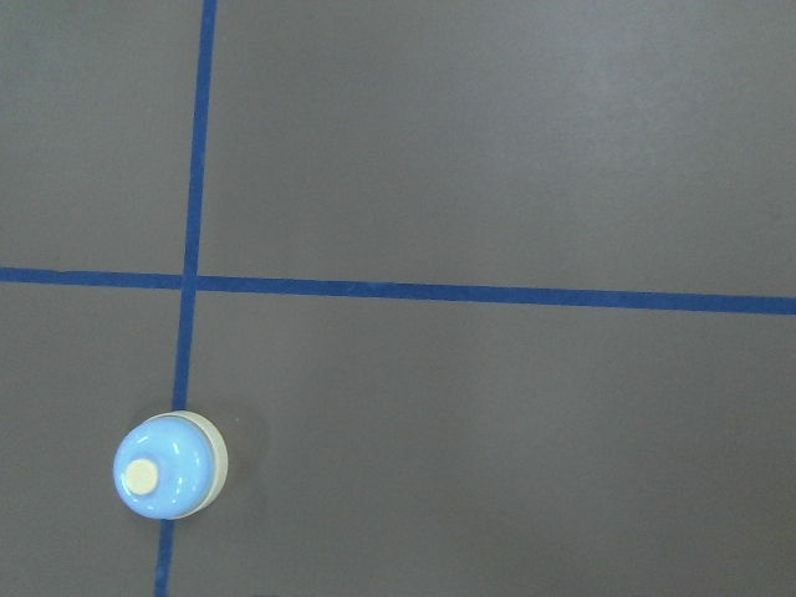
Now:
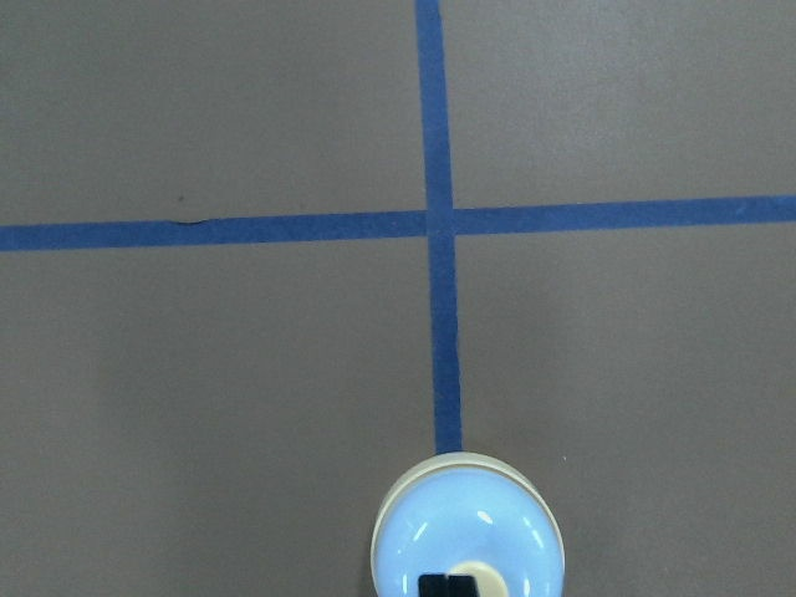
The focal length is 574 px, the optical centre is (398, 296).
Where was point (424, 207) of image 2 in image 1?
[182, 272]
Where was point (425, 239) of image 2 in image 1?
[180, 292]
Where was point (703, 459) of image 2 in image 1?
[313, 430]
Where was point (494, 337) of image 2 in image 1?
[210, 350]
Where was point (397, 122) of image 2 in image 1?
[172, 222]
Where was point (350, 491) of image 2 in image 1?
[123, 429]
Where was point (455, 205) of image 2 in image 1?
[198, 273]
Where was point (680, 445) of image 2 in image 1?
[302, 421]
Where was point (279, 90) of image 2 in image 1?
[112, 198]
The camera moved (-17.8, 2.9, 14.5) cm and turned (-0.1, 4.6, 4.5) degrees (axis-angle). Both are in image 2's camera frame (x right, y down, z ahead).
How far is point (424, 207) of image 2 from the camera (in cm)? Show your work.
In image 1: (182, 272)
Lens distortion: small
With the camera's turn undone = (182, 272) rotated by (0.1, -4.6, -4.5) degrees = (126, 290)
Disparity in x = 126 - 424 = -298 px
Pixels from centre = 126 - 398 = -272 px
Depth = (focal length · move right - pixels from centre · move ahead) / disparity = (574 · (-17.8) - (-272) · 14.5) / (-298) = (-10217.2 - (-3944)) / (-298) = -6273.2 / (-298) = 21.1 cm
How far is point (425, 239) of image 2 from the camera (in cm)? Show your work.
In image 1: (180, 292)
Lens distortion: small
With the camera's turn undone = (180, 292) rotated by (0.1, -4.6, -4.5) degrees = (126, 310)
Disparity in x = 126 - 425 = -299 px
Pixels from centre = 126 - 398 = -272 px
Depth = (focal length · move right - pixels from centre · move ahead) / disparity = (574 · (-17.8) - (-272) · 14.5) / (-299) = (-10217.2 - (-3944)) / (-299) = -6273.2 / (-299) = 21.0 cm
